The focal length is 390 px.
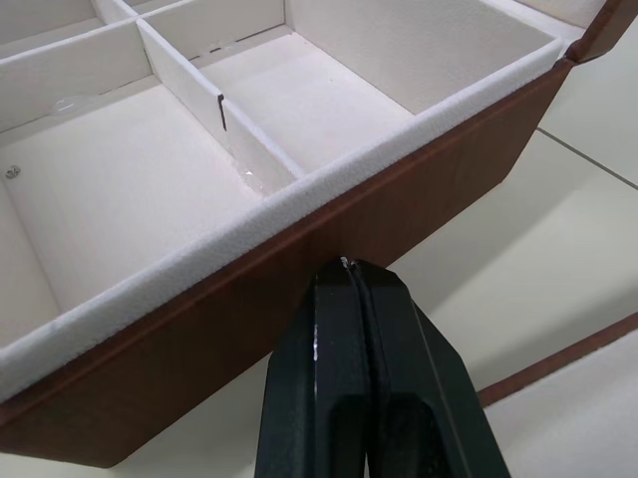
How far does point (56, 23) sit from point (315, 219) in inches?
8.02

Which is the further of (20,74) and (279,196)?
(20,74)

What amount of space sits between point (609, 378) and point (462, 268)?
0.05 m

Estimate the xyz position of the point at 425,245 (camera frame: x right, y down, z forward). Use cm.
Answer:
(3.8, 0.3, 13.8)

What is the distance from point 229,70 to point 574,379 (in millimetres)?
189

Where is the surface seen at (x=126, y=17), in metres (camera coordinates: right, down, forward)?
(-0.084, -0.095, 0.168)

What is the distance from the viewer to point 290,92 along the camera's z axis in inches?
7.26

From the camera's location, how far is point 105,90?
177 millimetres

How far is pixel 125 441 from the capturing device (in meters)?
0.10

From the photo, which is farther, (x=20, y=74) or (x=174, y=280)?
(x=20, y=74)

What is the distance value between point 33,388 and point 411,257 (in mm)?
109

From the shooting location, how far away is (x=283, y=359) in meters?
0.06

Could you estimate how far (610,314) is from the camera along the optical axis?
0.12 m

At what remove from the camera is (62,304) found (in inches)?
5.18

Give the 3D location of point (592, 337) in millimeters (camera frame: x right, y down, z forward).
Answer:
(84, 31, 118)

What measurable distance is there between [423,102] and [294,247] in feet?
0.37

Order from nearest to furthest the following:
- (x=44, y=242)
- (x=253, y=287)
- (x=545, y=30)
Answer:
1. (x=253, y=287)
2. (x=545, y=30)
3. (x=44, y=242)

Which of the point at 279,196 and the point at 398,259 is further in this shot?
the point at 398,259

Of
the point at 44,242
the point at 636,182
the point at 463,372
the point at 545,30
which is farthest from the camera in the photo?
the point at 636,182

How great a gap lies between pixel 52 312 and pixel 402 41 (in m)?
0.16

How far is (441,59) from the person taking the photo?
0.481 feet

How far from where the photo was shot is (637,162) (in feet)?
0.54

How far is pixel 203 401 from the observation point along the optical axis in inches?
4.27
